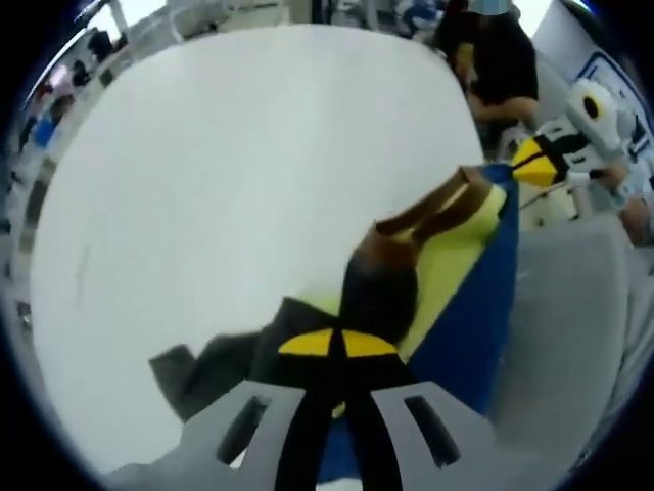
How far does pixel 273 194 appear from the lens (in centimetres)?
20.4

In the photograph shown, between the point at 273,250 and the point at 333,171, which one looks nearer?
the point at 273,250

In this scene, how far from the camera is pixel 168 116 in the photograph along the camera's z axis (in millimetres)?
234

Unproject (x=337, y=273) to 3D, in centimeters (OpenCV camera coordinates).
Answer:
(0.2, 2.9, 18.8)

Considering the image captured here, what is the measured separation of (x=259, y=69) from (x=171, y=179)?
0.234 metres

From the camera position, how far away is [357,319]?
5.06 inches

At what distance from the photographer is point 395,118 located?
0.800ft

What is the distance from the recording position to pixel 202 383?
136 millimetres

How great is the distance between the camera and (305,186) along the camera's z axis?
0.209m

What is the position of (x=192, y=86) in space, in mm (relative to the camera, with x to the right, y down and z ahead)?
(-259, -279, 255)

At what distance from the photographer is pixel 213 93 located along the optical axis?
0.809 feet

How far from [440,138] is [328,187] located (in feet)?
0.561

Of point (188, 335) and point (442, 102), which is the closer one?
point (188, 335)

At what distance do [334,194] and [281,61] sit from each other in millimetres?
286

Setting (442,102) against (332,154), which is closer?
(332,154)

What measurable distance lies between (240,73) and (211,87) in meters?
0.056

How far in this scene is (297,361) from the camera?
78mm
